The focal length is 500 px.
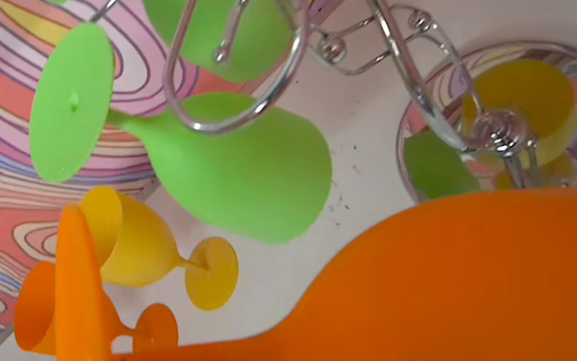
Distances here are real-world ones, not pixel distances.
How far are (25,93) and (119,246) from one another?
0.251 meters

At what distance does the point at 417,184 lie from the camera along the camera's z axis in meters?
0.467

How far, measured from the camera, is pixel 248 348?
0.374 ft

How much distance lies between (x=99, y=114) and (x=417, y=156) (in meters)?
0.319

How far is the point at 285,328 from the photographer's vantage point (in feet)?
0.385

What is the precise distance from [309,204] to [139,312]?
1.244 feet

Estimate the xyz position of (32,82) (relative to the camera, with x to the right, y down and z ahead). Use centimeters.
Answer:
(-29.6, -10.7, 52.6)

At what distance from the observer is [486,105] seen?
0.448 meters

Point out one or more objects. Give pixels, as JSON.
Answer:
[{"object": "orange wine glass", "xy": [534, 355]}]

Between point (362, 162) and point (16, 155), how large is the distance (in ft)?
1.367

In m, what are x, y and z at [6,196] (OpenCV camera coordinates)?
(-0.389, 0.028, 0.625)

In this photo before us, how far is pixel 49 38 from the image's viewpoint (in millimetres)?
499

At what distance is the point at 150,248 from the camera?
1.481 ft

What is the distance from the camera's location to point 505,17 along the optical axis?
48.7 centimetres

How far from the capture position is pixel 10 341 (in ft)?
2.501
